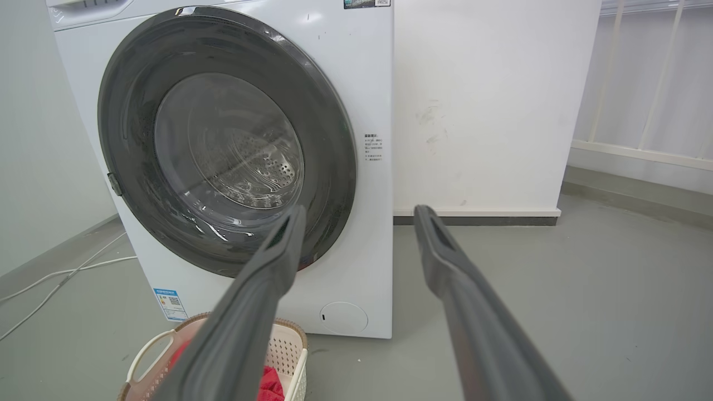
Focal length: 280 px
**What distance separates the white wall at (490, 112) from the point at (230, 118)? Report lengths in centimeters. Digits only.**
86.4

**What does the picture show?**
A gripper faces a white front-loading washing machine with a laundry basket on the floor in front of it.

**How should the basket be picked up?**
By its handle, keeping it upright.

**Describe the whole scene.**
A white front-loading washing machine with a dark round door stands on a grey floor, with a basket holding something red in front of it. To the right is a white wall or panel, with a railing beyond it. Two dark gripper fingers reach in from the bottom of the view.

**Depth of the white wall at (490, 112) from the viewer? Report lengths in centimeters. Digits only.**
97.1

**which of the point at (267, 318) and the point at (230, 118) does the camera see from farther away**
point at (230, 118)

